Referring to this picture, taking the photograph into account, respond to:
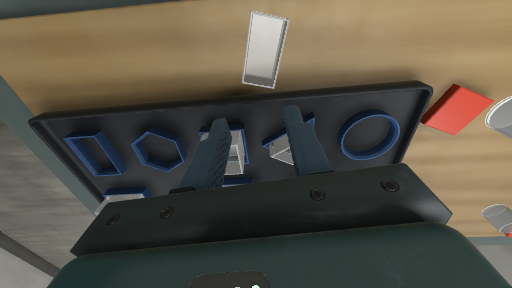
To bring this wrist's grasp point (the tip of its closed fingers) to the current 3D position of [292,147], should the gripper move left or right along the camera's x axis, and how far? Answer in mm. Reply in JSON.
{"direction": "right", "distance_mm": 20}

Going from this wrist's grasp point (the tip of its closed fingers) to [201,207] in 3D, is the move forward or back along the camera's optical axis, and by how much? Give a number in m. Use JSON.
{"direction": "back", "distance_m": 0.088}

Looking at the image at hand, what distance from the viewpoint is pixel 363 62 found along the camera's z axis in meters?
0.19

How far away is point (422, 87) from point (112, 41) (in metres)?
0.30

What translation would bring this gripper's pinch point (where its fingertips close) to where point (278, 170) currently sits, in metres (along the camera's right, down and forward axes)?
(0.031, 0.053, 0.111)

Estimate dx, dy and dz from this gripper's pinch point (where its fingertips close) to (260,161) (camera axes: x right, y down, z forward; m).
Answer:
(0.006, 0.040, 0.102)

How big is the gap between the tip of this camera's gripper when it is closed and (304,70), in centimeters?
8.8

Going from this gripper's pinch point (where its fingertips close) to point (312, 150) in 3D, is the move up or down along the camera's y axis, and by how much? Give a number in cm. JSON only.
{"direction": "down", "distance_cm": 2.0}

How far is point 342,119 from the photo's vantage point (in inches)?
8.49

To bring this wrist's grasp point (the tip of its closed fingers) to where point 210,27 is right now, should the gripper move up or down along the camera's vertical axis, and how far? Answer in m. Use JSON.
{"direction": "up", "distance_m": 0.090}

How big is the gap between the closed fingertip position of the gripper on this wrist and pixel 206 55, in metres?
0.09

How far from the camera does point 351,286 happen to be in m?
0.04

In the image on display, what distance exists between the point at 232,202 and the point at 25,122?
348 mm

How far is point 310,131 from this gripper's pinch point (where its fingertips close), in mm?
54

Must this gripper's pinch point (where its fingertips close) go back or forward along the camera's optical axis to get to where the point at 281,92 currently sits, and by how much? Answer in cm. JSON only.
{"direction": "forward", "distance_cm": 4.9}

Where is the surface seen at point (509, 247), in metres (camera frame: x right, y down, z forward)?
(2.065, 0.843, 1.549)

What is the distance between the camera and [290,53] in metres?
0.19

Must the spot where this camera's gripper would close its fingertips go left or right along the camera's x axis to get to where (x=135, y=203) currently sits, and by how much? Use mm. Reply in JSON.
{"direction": "left", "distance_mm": 46}

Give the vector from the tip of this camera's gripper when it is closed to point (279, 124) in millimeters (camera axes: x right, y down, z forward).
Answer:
(27, -6, 69)

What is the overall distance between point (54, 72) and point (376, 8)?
0.32 m
